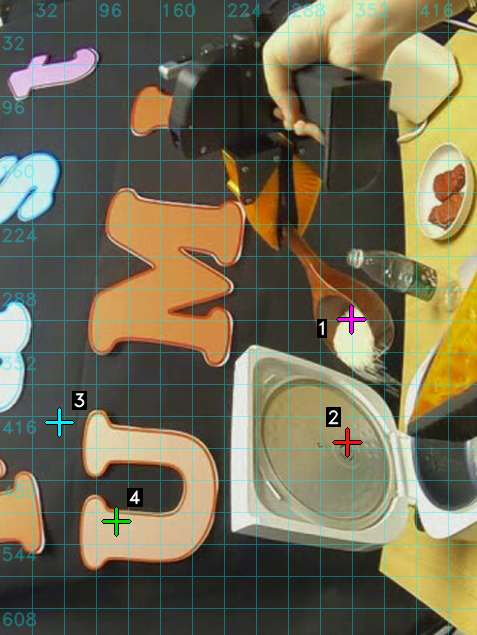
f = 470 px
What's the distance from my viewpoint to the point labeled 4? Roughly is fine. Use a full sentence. Judging by eye, the point labeled 4 is 81 cm from the camera.
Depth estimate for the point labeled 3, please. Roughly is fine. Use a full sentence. The camera is separated from the point labeled 3 by 85 cm.
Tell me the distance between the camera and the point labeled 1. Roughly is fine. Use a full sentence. The camera is separated from the point labeled 1 by 39 cm.
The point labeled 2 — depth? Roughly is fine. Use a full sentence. From the viewpoint of this photo, the point labeled 2 is 50 cm away.
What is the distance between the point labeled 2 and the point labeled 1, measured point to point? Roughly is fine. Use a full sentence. From the point labeled 2 to the point labeled 1 it is 18 cm.
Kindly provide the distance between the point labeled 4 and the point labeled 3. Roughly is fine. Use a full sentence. The straight-line distance between the point labeled 4 and the point labeled 3 is 24 cm.
